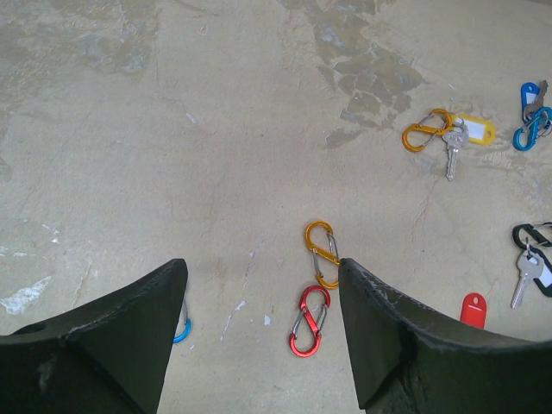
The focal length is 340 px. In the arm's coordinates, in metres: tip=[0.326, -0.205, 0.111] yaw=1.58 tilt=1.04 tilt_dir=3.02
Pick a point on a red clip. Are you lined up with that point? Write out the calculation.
Red clip: pixel (304, 310)
Going straight down, the gripper lands at: (238, 269)
Offset right in the picture ≈ 0.047 m
Offset up in the picture ≈ -0.029 m
Picture right, in the arm's axes = (cos(yaw), sin(yaw)) = (cos(1.58), sin(1.58)) = (-0.009, 1.000)
Picture up, in the arm's axes = (-sin(yaw), cos(yaw)) = (-1.000, -0.009)
Move = offset right × picture right + offset up × picture up = 0.047 × (-0.009, 1.000) + (-0.029) × (-1.000, -0.009) = (0.029, 0.047) m
Target = tip + move = (0.326, -0.205) + (0.029, 0.047) = (0.355, -0.158) m
Length of the move = √(0.029² + 0.047²) = 0.055 m
Lined up (within 0.02 m)? 0.055 ≥ 0.02, so no
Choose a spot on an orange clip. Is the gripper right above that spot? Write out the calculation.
Orange clip: pixel (417, 127)
Going straight down, the gripper lands at: (238, 269)
Offset right in the picture ≈ 0.148 m
Offset up in the picture ≈ 0.119 m
Picture right, in the arm's axes = (cos(yaw), sin(yaw)) = (cos(1.58), sin(1.58)) = (-0.009, 1.000)
Picture up, in the arm's axes = (-sin(yaw), cos(yaw)) = (-1.000, -0.009)
Move = offset right × picture right + offset up × picture up = 0.148 × (-0.009, 1.000) + 0.119 × (-1.000, -0.009) = (-0.120, 0.147) m
Target = tip + move = (0.326, -0.205) + (-0.120, 0.147) = (0.206, -0.058) m
Length of the move = √((-0.120)² + 0.147²) = 0.190 m
Lined up (within 0.02 m)? 0.190 ≥ 0.02, so no
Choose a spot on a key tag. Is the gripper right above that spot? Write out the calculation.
Key tag: pixel (474, 305)
Going straight down, the gripper lands at: (238, 269)
Offset right in the picture ≈ 0.196 m
Offset up in the picture ≈ -0.031 m
Picture right, in the arm's axes = (cos(yaw), sin(yaw)) = (cos(1.58), sin(1.58)) = (-0.009, 1.000)
Picture up, in the arm's axes = (-sin(yaw), cos(yaw)) = (-1.000, -0.009)
Move = offset right × picture right + offset up × picture up = 0.196 × (-0.009, 1.000) + (-0.031) × (-1.000, -0.009) = (0.029, 0.196) m
Target = tip + move = (0.326, -0.205) + (0.029, 0.196) = (0.355, -0.009) m
Length of the move = √(0.029² + 0.196²) = 0.198 m
Lined up (within 0.02 m)? 0.198 ≥ 0.02, so no
